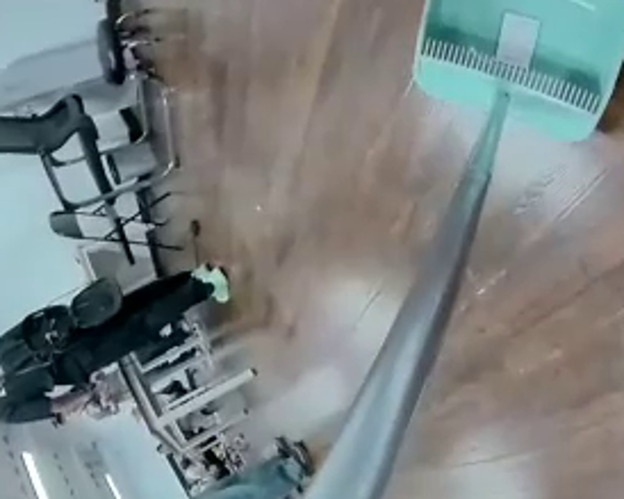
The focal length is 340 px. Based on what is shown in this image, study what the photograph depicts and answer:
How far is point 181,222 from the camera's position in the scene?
7.053ft

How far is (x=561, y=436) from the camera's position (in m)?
0.468

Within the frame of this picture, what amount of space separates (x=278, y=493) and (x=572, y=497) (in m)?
1.575

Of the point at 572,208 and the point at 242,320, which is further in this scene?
the point at 242,320

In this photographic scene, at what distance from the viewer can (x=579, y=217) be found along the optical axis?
0.407 metres

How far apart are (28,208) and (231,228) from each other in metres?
1.647

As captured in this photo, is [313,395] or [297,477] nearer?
[313,395]

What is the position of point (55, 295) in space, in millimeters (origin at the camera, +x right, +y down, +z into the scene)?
(-2351, 291, 2712)

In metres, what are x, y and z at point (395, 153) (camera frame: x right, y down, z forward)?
(0.151, -0.179, 0.642)

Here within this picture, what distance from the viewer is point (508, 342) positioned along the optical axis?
0.539 meters

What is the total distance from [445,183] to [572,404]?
426 millimetres

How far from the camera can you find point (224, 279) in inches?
70.27

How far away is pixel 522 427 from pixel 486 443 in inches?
4.78

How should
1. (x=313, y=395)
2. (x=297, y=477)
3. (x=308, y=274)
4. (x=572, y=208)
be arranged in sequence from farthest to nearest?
(x=297, y=477) > (x=313, y=395) > (x=308, y=274) > (x=572, y=208)

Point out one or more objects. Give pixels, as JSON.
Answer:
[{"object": "pole", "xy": [401, 349]}, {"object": "pan", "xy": [531, 17]}]

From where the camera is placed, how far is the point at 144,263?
3.251 m

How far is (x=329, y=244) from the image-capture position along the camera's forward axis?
2.978 ft

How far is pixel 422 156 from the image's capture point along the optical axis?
0.594 m
